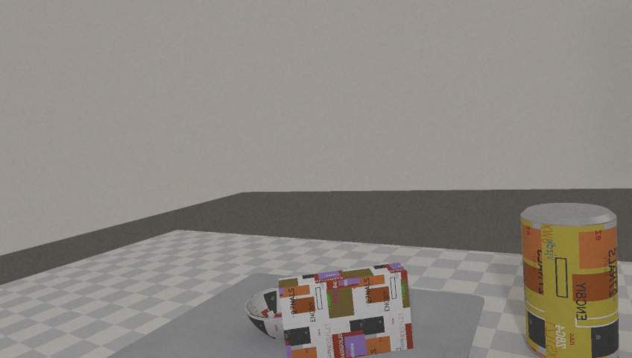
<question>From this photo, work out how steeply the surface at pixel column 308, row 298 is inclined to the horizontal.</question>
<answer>About 90°</answer>
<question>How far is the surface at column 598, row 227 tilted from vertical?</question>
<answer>About 1°</answer>
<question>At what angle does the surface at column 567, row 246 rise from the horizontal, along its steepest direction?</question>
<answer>About 90°</answer>
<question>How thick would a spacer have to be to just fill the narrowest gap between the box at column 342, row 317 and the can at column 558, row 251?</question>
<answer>About 9.7cm</answer>
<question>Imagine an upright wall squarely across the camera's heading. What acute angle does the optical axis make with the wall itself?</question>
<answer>About 83°</answer>
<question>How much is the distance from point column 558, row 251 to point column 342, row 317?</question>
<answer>About 18.2cm</answer>
